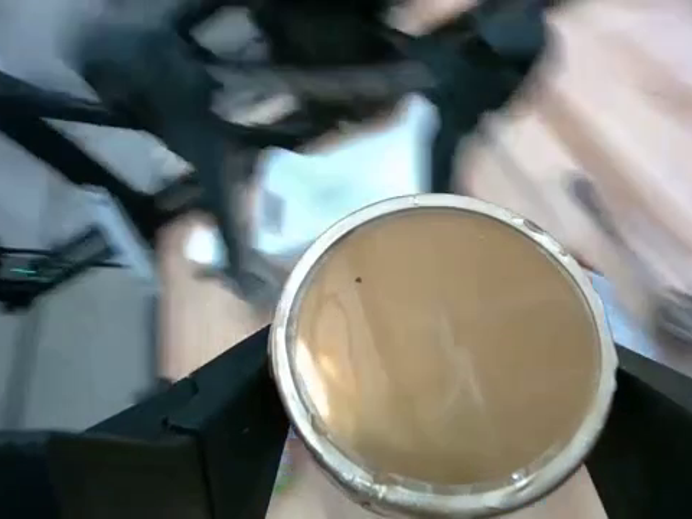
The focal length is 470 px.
the spot at <446, 229> distance from lens: 9.1 centimeters
depth difference (the spot at <650, 32> farther than the spot at <221, 428>): 41.1 centimeters
farther-by the spot at <43, 98> vs the spot at <513, 274>: 44.0 centimeters
the spot at <33, 253> depth estimate: 76.4 centimeters
depth reading for the spot at <508, 219>: 8.9 centimeters
dist the spot at <33, 253> to the spot at <43, 98>: 33.0 centimeters
